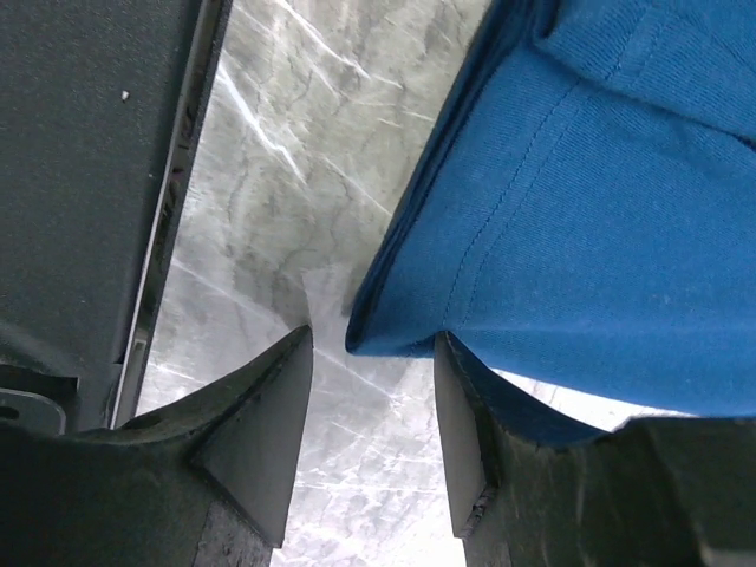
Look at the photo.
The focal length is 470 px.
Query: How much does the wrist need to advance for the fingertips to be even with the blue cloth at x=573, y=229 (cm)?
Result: approximately 2.1 cm
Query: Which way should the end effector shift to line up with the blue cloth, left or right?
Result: right
